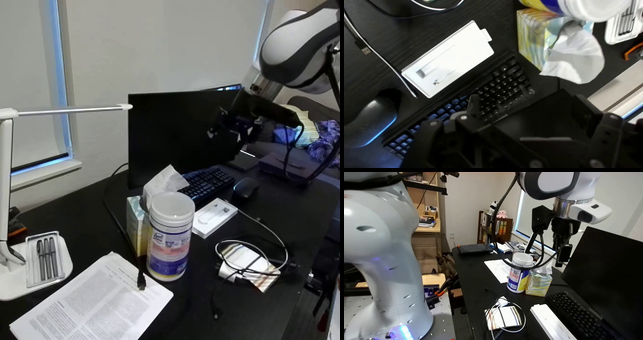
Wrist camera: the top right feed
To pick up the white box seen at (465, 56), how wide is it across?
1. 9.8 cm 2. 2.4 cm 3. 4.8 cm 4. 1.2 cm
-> 1
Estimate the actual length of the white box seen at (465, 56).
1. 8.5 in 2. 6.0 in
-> 1
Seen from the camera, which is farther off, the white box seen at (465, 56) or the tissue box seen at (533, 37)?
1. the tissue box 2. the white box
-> 2
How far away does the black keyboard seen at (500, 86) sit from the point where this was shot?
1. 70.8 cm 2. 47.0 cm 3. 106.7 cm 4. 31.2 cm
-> 2
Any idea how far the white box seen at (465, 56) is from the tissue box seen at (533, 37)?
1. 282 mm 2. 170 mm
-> 2
